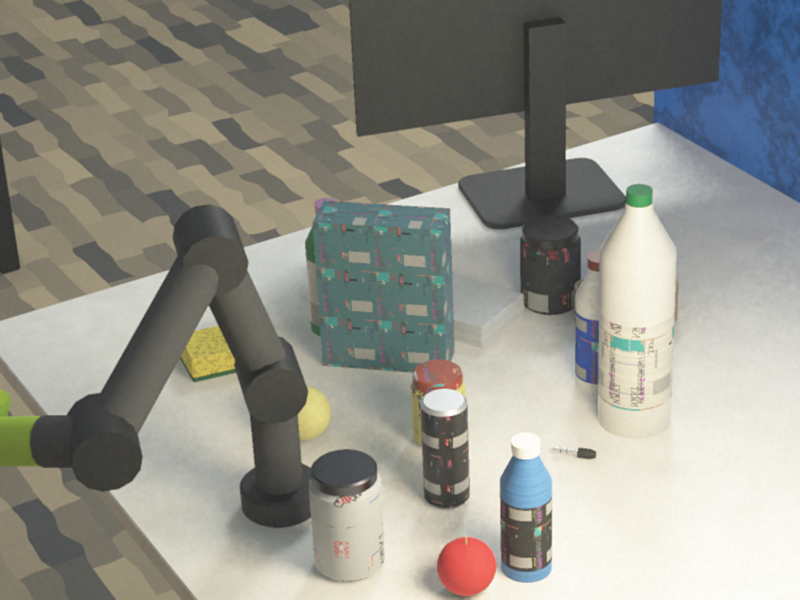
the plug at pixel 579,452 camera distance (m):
2.32
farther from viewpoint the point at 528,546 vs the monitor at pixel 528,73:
monitor at pixel 528,73
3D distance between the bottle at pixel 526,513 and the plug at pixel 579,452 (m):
0.26
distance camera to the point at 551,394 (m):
2.45
